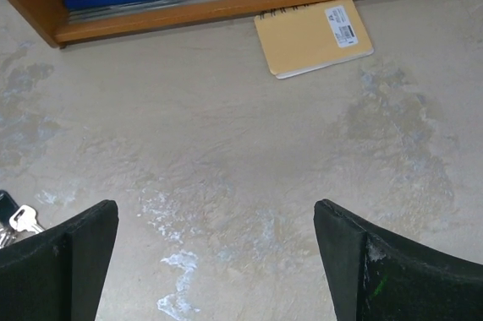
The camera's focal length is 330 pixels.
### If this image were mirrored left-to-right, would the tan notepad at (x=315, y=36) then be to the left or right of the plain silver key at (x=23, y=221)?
left

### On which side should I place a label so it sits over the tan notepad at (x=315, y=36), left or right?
right

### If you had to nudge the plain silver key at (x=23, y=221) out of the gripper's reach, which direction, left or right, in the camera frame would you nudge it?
left

